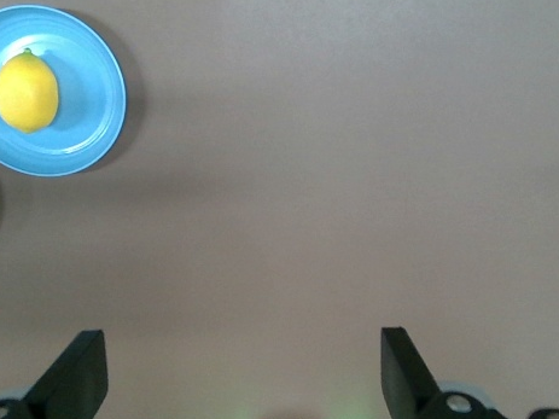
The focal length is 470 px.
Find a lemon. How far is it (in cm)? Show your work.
Location: (27, 94)
Edge pixels: (2, 118), (51, 69)
Size in the image = √((51 − 2)² + (118 − 69)²) = 69 px
True size ≈ 7.8 cm
Depth = focal length × true size / size in the image = 470 × 7.8 / 69 = 53.1 cm
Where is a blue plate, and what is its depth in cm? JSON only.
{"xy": [93, 121], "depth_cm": 56.7}
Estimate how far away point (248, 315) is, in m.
0.66
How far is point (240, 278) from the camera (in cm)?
64.2
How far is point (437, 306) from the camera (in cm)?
66.4
